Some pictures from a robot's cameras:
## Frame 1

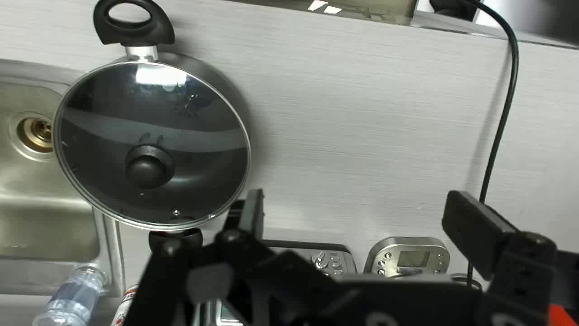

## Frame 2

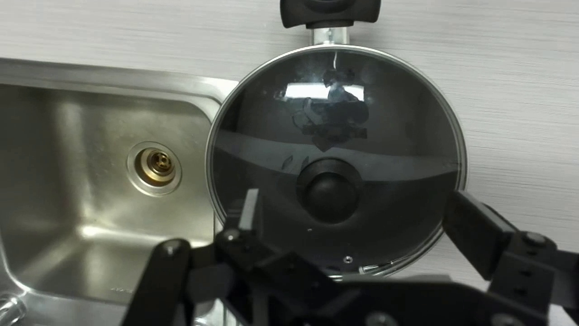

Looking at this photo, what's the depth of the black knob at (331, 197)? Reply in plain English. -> The camera sees the black knob at (331, 197) at a depth of 27.8 cm.
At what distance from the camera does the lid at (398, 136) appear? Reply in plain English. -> From the lens, the lid at (398, 136) is about 29.7 cm away.
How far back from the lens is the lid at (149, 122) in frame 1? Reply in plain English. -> The range from the camera to the lid at (149, 122) in frame 1 is 40.1 cm.
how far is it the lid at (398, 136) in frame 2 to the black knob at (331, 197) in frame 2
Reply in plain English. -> The estimated distance from the black knob at (331, 197) in frame 2 to the lid at (398, 136) in frame 2 is 8.3 cm.
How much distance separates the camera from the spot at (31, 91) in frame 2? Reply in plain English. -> Relative to the camera, the spot at (31, 91) in frame 2 sits at a depth of 57.1 cm.
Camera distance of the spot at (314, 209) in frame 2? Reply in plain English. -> The range from the camera to the spot at (314, 209) in frame 2 is 28.5 cm.
